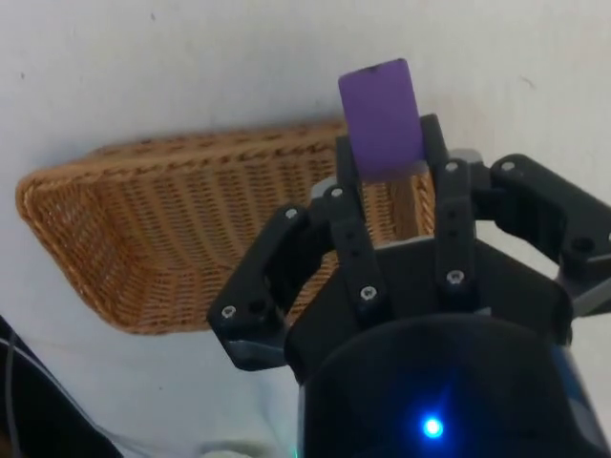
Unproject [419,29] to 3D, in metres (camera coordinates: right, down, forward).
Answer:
(0.073, -0.137, 0.380)

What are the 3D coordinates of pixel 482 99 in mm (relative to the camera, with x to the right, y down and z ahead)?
(124, -98, 412)

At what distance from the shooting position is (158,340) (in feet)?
2.063

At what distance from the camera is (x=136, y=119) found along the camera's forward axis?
1.447 ft

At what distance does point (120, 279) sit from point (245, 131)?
183 millimetres

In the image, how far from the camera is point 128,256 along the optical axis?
0.518 metres

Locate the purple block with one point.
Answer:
[381,120]

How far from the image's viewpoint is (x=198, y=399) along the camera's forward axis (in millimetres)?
703

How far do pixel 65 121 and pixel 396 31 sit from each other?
0.839 ft

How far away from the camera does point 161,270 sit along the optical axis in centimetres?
53.3

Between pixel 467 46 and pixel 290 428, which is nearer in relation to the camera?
pixel 467 46

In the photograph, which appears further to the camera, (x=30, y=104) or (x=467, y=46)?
(x=30, y=104)

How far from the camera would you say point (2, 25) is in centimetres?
39.7

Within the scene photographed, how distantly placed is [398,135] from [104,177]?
251 mm

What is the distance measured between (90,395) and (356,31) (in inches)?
21.76

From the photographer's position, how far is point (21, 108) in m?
0.441

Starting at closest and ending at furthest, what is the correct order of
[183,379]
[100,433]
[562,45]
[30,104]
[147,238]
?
1. [562,45]
2. [30,104]
3. [147,238]
4. [183,379]
5. [100,433]

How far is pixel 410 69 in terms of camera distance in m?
0.400
